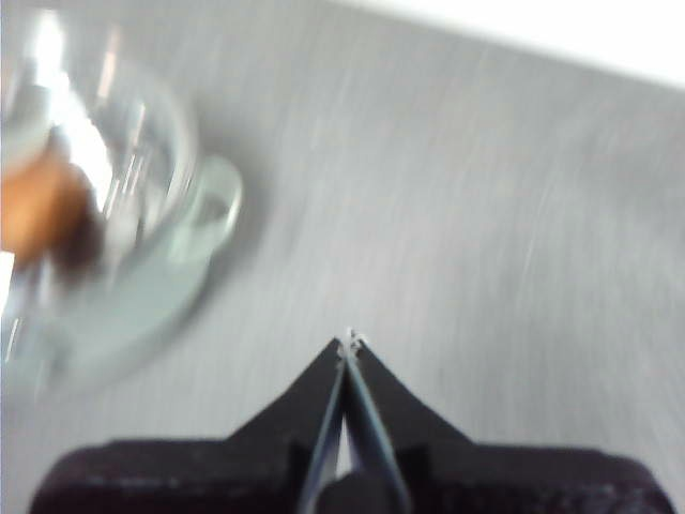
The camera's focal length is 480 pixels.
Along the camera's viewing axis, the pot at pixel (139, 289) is 0.349 m out.
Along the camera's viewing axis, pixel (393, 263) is 0.507 m out.
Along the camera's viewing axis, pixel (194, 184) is 0.365 m out.
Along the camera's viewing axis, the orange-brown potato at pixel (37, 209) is 0.362 m out.
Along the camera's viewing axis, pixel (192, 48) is 0.622 m out.
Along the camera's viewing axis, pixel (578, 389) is 0.465 m out.
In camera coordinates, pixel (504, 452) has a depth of 0.058 m.
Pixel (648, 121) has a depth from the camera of 0.673 m.
